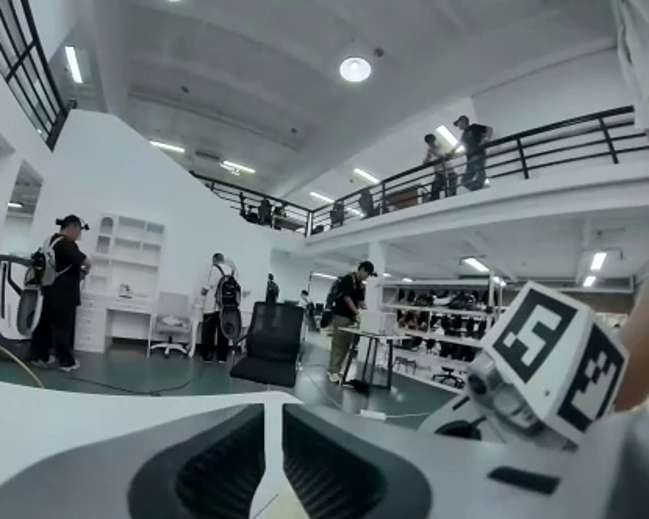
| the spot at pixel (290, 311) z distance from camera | 2.09 meters. |
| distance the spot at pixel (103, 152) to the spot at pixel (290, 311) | 3.67 meters. |
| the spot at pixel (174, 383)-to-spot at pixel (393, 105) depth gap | 2.93 meters. |
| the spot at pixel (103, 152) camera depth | 2.45 meters. |
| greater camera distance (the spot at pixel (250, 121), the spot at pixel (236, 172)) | The spot at pixel (236, 172). |
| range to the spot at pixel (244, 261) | 3.88 meters. |
